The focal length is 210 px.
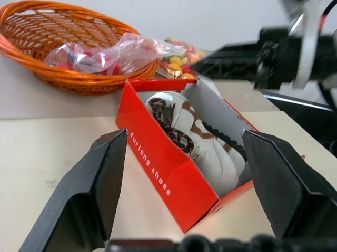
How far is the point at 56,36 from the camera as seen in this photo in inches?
15.60

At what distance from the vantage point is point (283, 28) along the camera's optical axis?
202 mm

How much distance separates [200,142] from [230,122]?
0.096 meters

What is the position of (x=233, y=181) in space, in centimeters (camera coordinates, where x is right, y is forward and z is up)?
(7.4, 23.4, -6.3)

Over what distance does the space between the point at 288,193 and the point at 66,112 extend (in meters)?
0.302

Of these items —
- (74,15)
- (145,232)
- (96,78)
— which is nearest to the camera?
(145,232)

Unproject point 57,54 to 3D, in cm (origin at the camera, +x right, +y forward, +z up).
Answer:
(-16.6, 30.7, 10.8)

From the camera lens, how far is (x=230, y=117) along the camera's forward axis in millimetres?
311

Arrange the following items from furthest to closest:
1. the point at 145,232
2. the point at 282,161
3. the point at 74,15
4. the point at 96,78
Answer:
the point at 74,15
the point at 96,78
the point at 145,232
the point at 282,161

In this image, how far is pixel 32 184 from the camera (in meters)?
0.209

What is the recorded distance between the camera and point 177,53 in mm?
356

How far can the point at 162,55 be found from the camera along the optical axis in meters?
0.362

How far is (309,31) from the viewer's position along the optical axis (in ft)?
0.592

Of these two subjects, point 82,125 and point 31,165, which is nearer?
point 31,165

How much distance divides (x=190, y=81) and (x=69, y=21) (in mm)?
277

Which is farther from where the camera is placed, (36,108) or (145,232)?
(36,108)

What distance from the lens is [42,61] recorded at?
0.348 m

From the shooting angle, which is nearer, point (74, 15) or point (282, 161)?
point (282, 161)

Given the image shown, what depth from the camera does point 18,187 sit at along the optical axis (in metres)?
0.203

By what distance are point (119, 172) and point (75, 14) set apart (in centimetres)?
43.6

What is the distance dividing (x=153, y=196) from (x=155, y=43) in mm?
272

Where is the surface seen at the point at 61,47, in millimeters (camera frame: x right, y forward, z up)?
(-160, 306, 119)

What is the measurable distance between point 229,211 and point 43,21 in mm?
446
